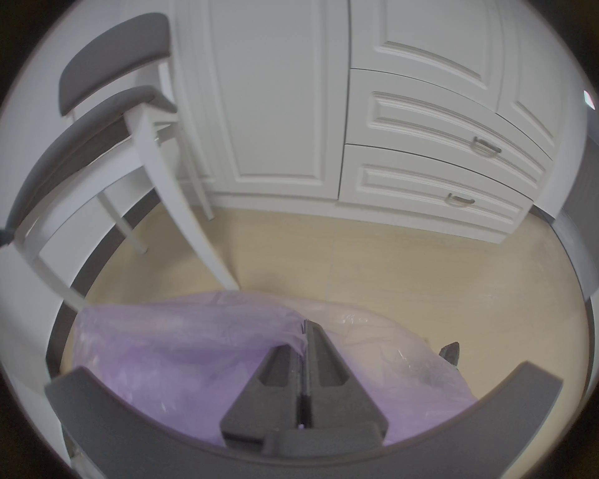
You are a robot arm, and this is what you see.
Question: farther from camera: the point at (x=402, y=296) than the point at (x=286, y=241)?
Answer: No.

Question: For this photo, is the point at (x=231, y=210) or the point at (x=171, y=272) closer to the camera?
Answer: The point at (x=171, y=272), it seems.

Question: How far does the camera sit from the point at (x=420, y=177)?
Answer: That's 37.1 cm.

